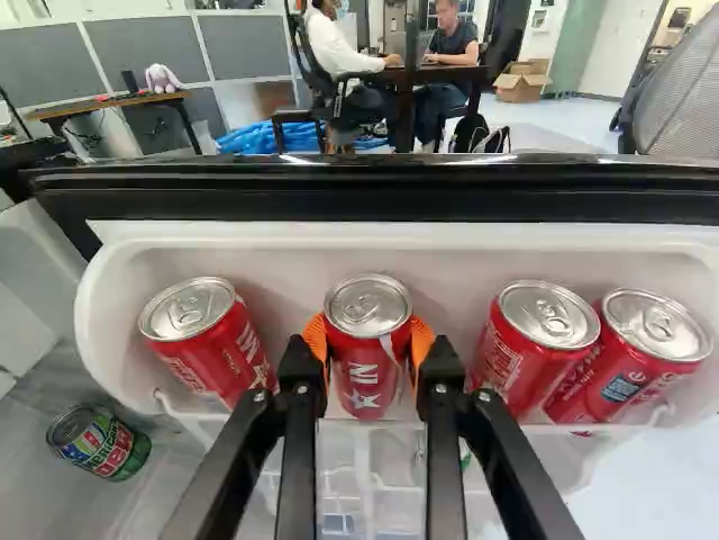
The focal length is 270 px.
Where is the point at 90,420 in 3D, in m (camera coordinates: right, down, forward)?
(-0.337, 0.169, 0.312)

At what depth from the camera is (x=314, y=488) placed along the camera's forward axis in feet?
0.29

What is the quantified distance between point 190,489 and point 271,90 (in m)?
3.86

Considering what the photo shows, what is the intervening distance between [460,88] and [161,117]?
275.6 centimetres

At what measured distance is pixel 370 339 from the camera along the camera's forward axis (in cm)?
16.0

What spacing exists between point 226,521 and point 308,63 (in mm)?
2431

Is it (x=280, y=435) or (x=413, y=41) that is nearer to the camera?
(x=280, y=435)

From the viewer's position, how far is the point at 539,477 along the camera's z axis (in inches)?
3.53

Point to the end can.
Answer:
(629, 354)

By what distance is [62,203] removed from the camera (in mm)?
167

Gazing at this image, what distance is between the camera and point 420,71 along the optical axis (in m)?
1.82

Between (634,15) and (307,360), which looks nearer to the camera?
(307,360)

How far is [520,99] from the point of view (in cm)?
510.6

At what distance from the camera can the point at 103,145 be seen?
2.35 metres

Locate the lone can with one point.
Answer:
[215,343]

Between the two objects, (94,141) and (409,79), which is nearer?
(409,79)

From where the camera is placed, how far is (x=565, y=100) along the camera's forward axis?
17.485ft

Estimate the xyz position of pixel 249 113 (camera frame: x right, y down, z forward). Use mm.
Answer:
(-1363, -1892, 3027)

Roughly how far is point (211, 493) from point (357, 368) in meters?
0.10
